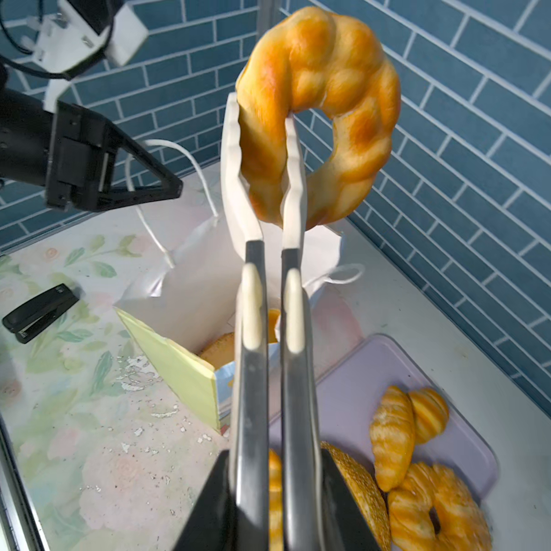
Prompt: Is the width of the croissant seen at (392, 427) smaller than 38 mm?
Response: No.

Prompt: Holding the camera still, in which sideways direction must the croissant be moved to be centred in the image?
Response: left

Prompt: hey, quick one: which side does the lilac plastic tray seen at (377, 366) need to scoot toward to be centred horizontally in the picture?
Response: left

